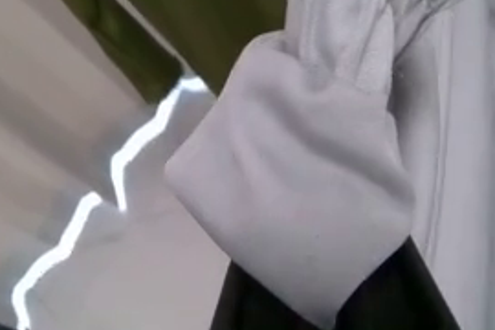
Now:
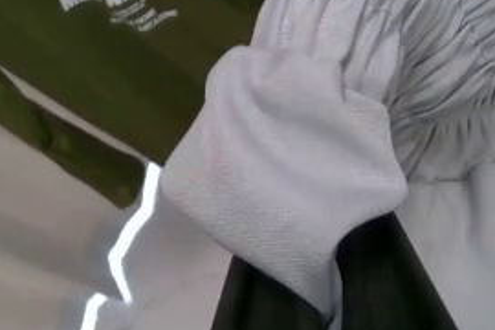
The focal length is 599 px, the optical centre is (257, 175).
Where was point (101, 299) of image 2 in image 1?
[96, 201]
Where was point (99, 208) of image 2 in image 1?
[119, 106]
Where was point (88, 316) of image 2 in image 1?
[79, 214]
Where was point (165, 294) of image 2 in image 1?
[162, 211]
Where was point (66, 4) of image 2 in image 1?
out of view
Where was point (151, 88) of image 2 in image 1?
[213, 2]
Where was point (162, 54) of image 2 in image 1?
out of view
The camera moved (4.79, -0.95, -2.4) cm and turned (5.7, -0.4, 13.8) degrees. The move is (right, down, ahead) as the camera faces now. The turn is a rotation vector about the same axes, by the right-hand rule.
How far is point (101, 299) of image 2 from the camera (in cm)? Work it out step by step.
Same point in image 1: (96, 201)
Lens distortion: small
Without the rotation = (96, 201) rotated by (-5.7, 0.4, -13.8) degrees = (117, 298)
Shift in x = 117 − 101 = 16 px
Pixels from centre = 117 − 257 = -140 px
Depth = (focal length × move right − pixels from centre × move ahead) / shift = (599 × 4.79 − (-140) × (-2.4)) / 16 = (2869.21 − 336) / 16 = 2533.21 / 16 = 158.3 cm
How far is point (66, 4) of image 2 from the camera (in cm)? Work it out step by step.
Same point in image 1: out of view, so can't triangulate
Depth ≈ 66.1 cm
